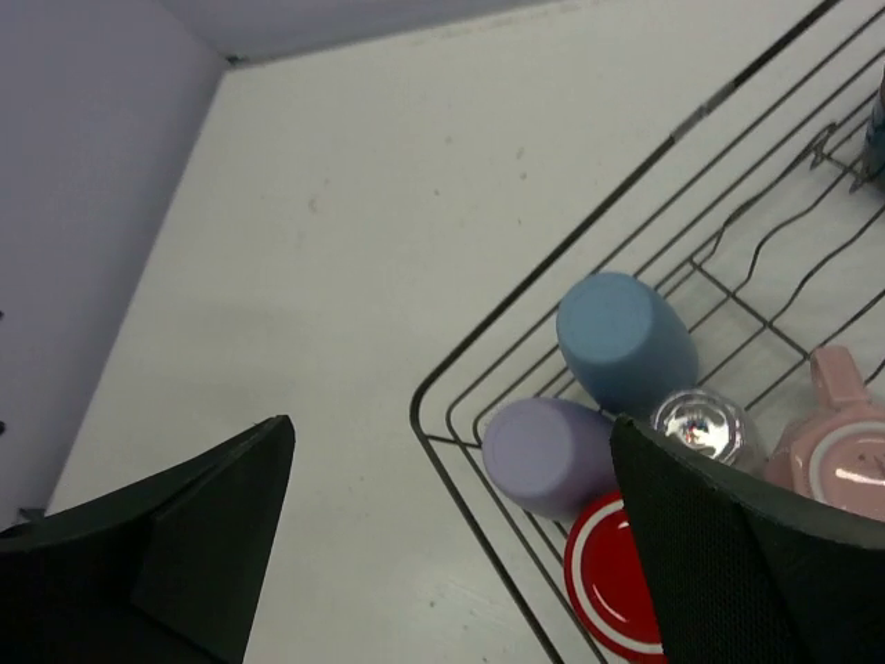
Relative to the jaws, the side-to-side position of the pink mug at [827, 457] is 152 millimeters right.
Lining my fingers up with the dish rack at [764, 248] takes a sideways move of 221 millimeters right.
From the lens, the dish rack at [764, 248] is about 382 millimeters away.
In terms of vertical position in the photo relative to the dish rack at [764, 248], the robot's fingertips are further down.
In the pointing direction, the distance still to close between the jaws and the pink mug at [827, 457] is 21 millimeters.
